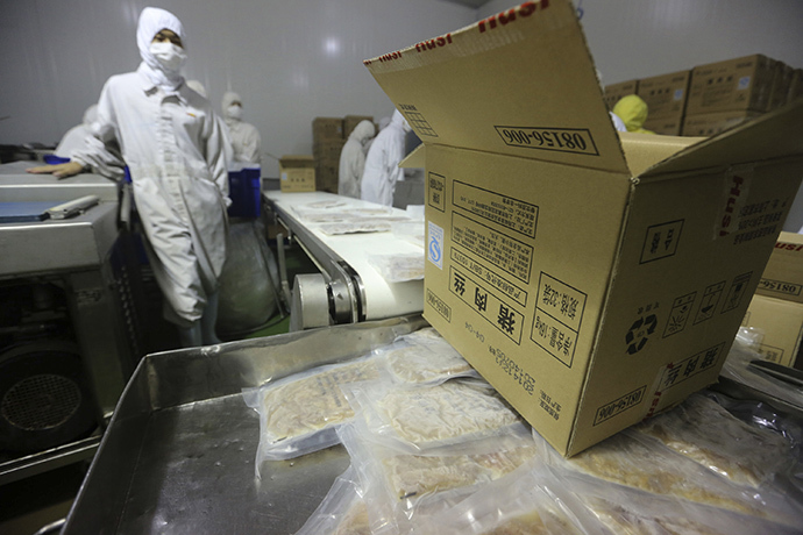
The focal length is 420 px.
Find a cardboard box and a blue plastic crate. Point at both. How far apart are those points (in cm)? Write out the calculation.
Cardboard box: pixel (732, 85), depth ~ 202.7 cm
Blue plastic crate: pixel (244, 192), depth ~ 217.5 cm
Gap in the image plane ~ 248.2 cm
Depth gap = 217.5 - 202.7 = 14.8 cm
Distance = sqrt(gap in the image plane**2 + depth gap**2) = sqrt(248.2**2 + 14.8**2) = 248.6 cm
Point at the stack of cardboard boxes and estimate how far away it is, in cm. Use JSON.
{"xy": [712, 95], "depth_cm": 212.3}
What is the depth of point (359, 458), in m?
0.67
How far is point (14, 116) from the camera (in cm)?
306.6
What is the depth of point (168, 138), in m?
1.53
